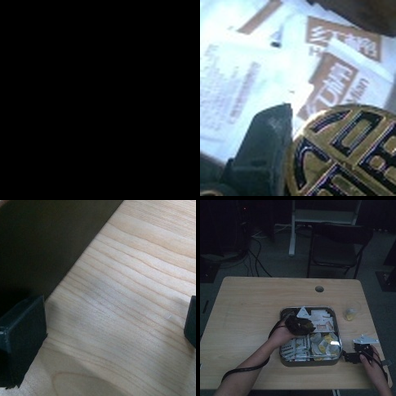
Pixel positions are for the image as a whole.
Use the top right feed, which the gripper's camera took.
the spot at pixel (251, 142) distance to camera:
86mm.
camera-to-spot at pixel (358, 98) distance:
183mm.
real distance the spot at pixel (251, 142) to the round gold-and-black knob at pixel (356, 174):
25mm.
